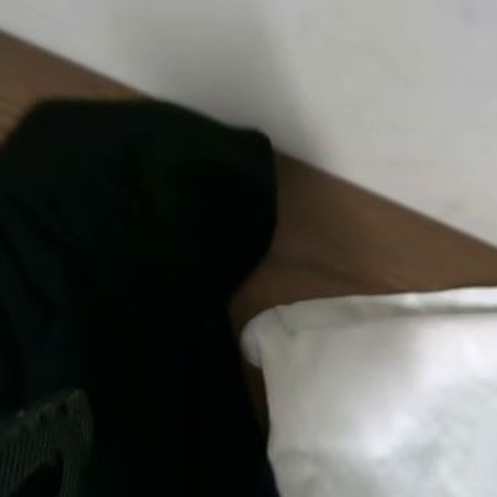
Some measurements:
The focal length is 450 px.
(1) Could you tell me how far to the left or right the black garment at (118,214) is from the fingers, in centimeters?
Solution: left by 9.4 cm
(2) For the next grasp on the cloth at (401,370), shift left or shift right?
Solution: right
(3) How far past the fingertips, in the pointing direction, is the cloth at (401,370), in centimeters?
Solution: 13.3 cm
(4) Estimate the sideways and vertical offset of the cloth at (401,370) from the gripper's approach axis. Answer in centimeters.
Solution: right by 5.7 cm; down by 10.7 cm
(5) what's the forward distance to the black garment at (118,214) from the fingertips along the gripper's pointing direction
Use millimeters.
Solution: 141 mm
